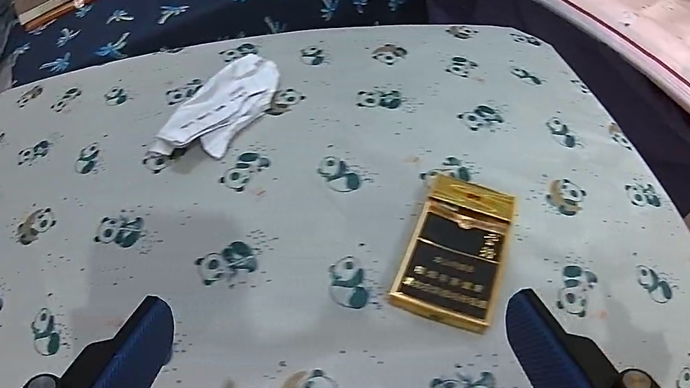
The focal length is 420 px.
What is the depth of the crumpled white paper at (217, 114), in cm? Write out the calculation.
Physical size ≈ 4.5 cm
Opposite edges: (194, 93), (238, 133)
Apparent size = √((238 - 194)² + (133 - 93)²) = 59 px
Distance = focal length · physical size / apparent size = 420 · 4.5 / 59 = 32.0 cm
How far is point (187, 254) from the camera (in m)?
0.241
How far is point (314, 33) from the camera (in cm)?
41.0
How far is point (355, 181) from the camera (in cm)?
27.8
